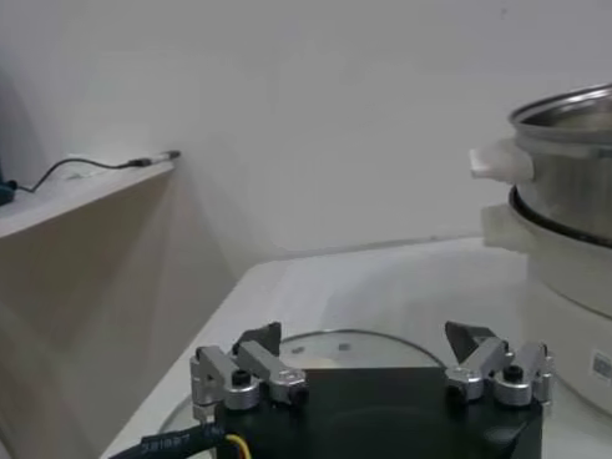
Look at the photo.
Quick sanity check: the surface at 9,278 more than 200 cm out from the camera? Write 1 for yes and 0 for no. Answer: 0
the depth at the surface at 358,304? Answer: 53.1 cm.
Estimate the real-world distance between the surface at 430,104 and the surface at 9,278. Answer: 91.0 cm.
